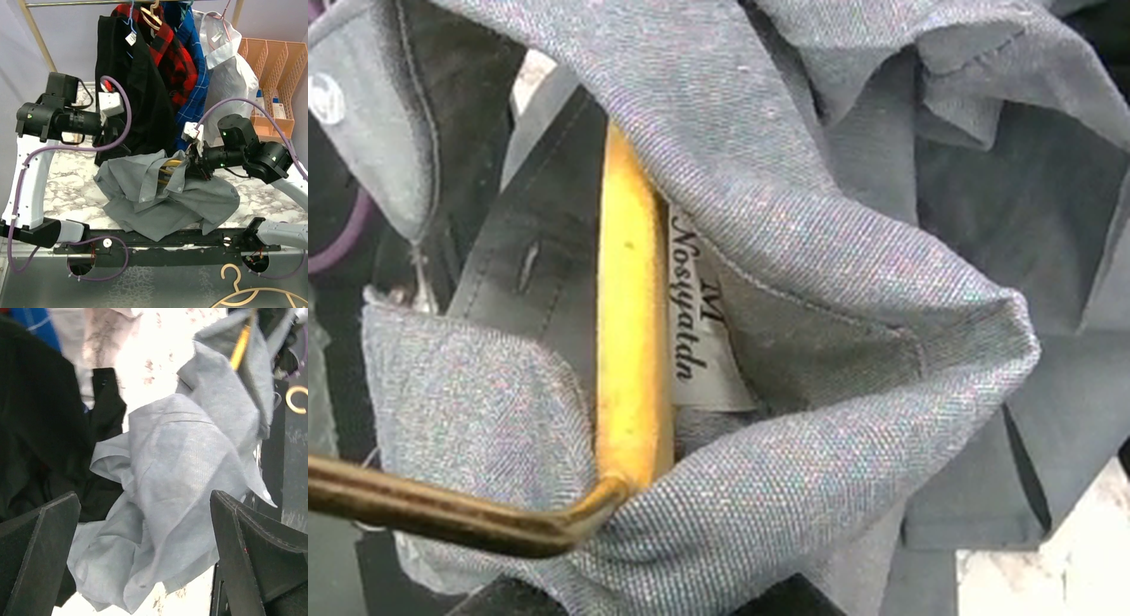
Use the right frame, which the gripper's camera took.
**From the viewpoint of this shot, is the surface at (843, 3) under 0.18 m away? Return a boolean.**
True

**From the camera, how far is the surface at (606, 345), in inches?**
3.7 in.

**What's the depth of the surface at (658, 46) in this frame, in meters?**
0.102 m.

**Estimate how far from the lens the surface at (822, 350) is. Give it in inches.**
4.1 in.

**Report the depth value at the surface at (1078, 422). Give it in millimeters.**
365 mm.

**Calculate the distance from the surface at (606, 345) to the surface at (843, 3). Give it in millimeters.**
52 mm.

